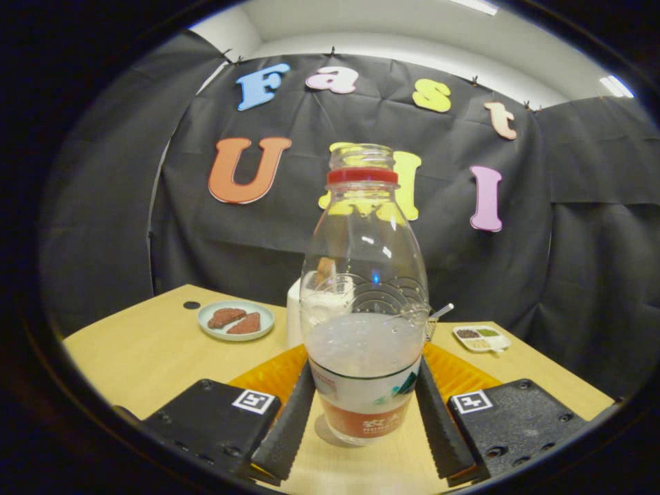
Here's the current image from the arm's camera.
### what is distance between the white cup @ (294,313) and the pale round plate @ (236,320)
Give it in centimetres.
24.2 cm

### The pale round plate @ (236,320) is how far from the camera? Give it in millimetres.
510 mm

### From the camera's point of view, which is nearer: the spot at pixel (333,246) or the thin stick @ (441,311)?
the spot at pixel (333,246)

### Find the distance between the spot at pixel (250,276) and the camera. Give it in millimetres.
739 mm

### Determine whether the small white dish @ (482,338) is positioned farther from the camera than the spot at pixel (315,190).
nope

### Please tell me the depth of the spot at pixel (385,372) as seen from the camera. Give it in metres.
0.082 m

